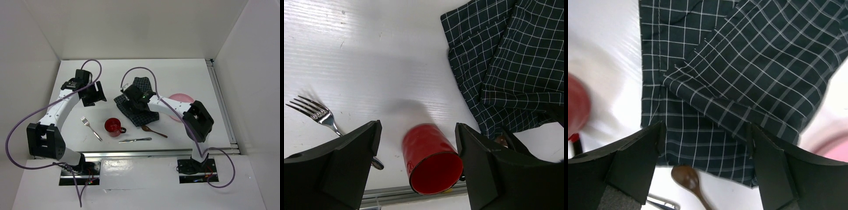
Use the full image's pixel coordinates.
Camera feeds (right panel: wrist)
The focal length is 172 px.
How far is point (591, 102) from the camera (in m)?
0.198
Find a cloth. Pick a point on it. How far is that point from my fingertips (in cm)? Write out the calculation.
Where the fingertips would meet: pixel (705, 125), depth ~ 14.9 cm
Cloth: pixel (734, 65), depth ~ 19.6 cm
Forward = object depth - fingertip depth = 19.6 - 14.9 = 4.7 cm
Right of the fingertips ~ 3.2 cm
Down from the fingertips ~ -6.2 cm
Distance = sqrt(forward**2 + right**2 + down**2) = sqrt(4.7**2 + 3.2**2 + (-6.2)**2) = 8.4 cm
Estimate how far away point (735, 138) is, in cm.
16.2
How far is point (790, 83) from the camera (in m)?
0.180
